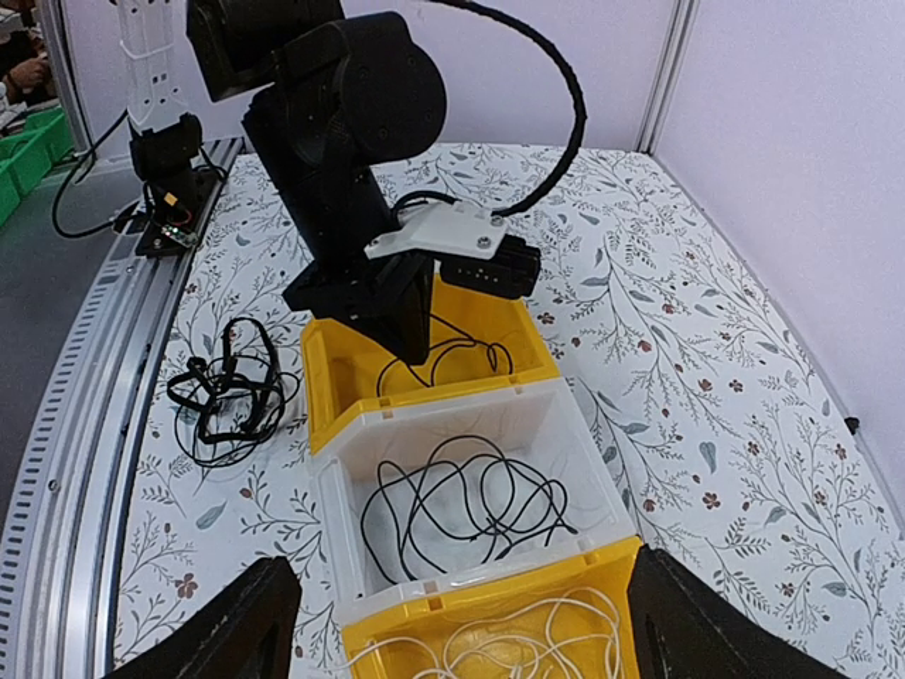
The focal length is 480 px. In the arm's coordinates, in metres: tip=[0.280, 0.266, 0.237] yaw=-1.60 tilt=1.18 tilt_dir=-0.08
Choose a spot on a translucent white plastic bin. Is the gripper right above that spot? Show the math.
Translucent white plastic bin: at (535, 420)
Spot straight below the gripper: (425, 658)
Error right in the picture ≈ 0.075 m
Error up in the picture ≈ 0.158 m
Picture right, in the arm's axes = (cos(yaw), sin(yaw)) = (cos(-1.60), sin(-1.60)) = (-0.029, -1.000)
Picture up, in the arm's axes = (-sin(yaw), cos(yaw)) = (1.000, -0.029)
Move = error right * picture right + error up * picture up = 0.075 * (-0.029, -1.000) + 0.158 * (1.000, -0.029) = (0.156, -0.080) m
Target = tip + move = (0.280, 0.266) + (0.156, -0.080) = (0.436, 0.186) m
Distance to move = sqrt(0.156^2 + (-0.080)^2) = 0.175 m
Lined up (within 0.02 m)? 0.175 >= 0.02, so no
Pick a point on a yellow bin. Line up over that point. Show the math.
Yellow bin: at (485, 321)
Spot straight below the gripper: (425, 658)
Error right in the picture ≈ 0.049 m
Error up in the picture ≈ 0.273 m
Picture right, in the arm's axes = (cos(yaw), sin(yaw)) = (cos(-1.60), sin(-1.60)) = (-0.029, -1.000)
Picture up, in the arm's axes = (-sin(yaw), cos(yaw)) = (1.000, -0.029)
Move = error right * picture right + error up * picture up = 0.049 * (-0.029, -1.000) + 0.273 * (1.000, -0.029) = (0.272, -0.057) m
Target = tip + move = (0.280, 0.266) + (0.272, -0.057) = (0.552, 0.209) m
Distance to move = sqrt(0.272^2 + (-0.057)^2) = 0.278 m
Already lined up (within 0.02 m)? 0.278 >= 0.02, so no
